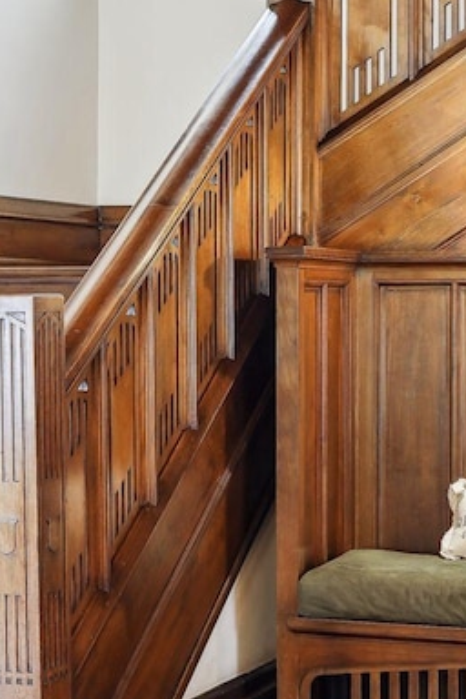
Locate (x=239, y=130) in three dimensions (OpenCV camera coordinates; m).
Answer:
(0.02, -0.67, 5.70)

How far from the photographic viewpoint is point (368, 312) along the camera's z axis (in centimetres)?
618

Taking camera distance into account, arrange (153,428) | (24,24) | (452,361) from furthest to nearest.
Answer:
1. (24,24)
2. (452,361)
3. (153,428)

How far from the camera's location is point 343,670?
18.3ft

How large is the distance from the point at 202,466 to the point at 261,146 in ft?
3.49

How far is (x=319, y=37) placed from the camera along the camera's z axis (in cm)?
621

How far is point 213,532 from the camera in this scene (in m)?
5.60

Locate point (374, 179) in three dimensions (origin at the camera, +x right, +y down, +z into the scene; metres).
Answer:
(0.47, -0.56, 6.19)

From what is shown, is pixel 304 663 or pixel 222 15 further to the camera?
pixel 222 15

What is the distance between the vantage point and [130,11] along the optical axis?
25.7 feet

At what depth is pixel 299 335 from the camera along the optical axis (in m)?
5.68

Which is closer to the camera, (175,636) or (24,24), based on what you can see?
(175,636)

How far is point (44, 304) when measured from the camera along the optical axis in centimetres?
444

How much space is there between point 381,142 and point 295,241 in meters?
0.44

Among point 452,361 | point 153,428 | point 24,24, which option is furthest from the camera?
point 24,24

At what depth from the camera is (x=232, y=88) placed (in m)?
5.70

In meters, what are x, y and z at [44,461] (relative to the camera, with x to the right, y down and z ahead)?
(-0.45, 0.27, 4.44)

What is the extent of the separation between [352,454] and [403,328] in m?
0.45

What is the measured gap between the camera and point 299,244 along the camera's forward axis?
579 cm

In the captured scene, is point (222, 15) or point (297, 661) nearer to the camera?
point (297, 661)

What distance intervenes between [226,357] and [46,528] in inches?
55.6

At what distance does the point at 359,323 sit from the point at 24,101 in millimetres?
1852

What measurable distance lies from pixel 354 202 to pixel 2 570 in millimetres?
2265
